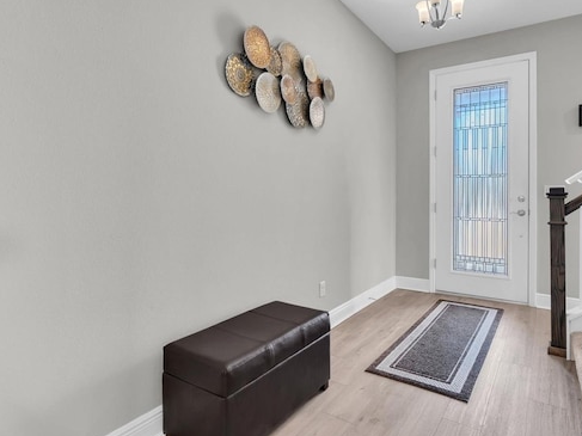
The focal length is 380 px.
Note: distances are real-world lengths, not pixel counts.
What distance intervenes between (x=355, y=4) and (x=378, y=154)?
142cm

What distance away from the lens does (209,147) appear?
2.01 meters

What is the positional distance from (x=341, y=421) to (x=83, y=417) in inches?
45.1

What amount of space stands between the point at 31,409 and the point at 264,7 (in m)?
2.35

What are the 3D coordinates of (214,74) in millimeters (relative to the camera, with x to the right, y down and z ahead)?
(-407, -769, 2028)

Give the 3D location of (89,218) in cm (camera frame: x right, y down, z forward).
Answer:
(-79, 0, 152)

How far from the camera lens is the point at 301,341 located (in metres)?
1.94

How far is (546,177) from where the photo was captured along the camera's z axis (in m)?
3.52

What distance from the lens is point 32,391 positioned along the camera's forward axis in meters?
1.38

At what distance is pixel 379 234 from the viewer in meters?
3.95

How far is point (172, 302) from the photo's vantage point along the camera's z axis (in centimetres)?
184

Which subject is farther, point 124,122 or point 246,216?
point 246,216

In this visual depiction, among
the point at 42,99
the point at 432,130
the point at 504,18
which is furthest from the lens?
the point at 432,130

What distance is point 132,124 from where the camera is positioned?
1653 millimetres

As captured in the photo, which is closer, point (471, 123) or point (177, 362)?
point (177, 362)

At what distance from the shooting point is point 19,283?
1.34 meters

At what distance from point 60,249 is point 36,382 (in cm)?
47

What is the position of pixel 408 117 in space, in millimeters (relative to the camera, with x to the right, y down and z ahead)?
(1337, -1144, 4246)

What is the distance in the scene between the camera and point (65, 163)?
144 centimetres

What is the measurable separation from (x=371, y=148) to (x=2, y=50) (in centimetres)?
304

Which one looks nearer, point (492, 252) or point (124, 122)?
point (124, 122)

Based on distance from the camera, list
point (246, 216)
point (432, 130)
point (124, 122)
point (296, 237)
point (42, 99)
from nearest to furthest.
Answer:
point (42, 99) → point (124, 122) → point (246, 216) → point (296, 237) → point (432, 130)

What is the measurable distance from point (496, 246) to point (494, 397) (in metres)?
2.10
